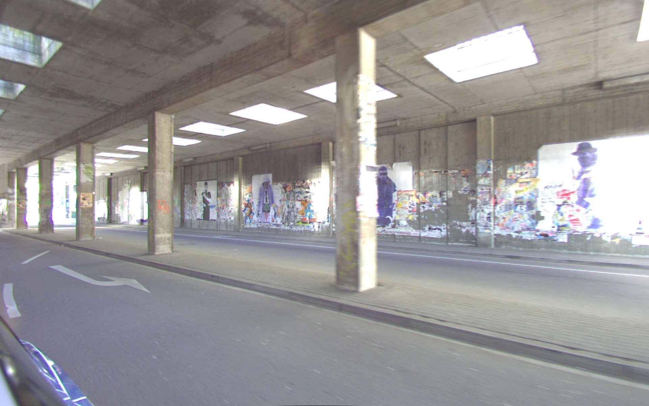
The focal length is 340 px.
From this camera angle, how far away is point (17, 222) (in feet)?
77.1

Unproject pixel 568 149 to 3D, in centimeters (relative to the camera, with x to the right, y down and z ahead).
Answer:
(762, -158, 1034)

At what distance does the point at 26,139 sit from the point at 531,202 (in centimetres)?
2226

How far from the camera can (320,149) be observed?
16.7 m

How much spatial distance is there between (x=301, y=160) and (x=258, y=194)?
12.5 feet

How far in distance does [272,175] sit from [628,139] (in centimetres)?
1481

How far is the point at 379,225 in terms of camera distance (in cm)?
562

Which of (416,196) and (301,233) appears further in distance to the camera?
(301,233)

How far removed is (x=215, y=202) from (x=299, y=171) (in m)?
7.94

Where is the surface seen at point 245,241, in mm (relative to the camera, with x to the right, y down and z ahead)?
(-3582, 1860, 16326)

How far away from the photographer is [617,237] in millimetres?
9600

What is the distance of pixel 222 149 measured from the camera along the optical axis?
20.0 meters

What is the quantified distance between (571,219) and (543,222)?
2.41 ft

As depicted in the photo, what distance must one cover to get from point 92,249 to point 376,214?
35.2ft

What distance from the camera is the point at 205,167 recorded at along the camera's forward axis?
23606mm

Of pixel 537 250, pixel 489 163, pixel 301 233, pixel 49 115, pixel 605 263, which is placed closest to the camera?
pixel 605 263

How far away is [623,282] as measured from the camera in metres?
6.63

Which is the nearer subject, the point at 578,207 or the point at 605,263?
the point at 605,263

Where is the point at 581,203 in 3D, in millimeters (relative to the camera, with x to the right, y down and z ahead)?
(7866, 43, 10120)

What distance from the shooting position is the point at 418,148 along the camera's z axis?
13.5 m

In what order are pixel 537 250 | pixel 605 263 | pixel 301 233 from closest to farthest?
pixel 605 263, pixel 537 250, pixel 301 233

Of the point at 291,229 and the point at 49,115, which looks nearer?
the point at 49,115

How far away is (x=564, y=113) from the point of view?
34.1 feet
